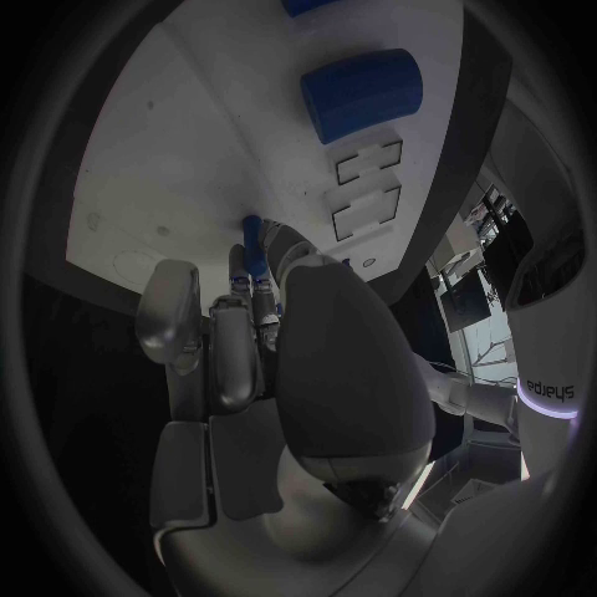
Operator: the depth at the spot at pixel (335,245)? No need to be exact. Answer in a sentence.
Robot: The spot at pixel (335,245) appears at a camera distance of 21 centimeters.
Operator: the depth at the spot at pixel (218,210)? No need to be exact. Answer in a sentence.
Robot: The spot at pixel (218,210) appears at a camera distance of 11 centimeters.
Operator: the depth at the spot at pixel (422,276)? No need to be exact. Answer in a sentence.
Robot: The spot at pixel (422,276) appears at a camera distance of 133 centimeters.
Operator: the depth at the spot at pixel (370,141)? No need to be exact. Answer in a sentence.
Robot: The spot at pixel (370,141) appears at a camera distance of 10 centimeters.
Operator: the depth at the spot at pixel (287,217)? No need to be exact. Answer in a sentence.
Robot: The spot at pixel (287,217) appears at a camera distance of 15 centimeters.
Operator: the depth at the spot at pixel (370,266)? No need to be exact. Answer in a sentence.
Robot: The spot at pixel (370,266) appears at a camera distance of 28 centimeters.
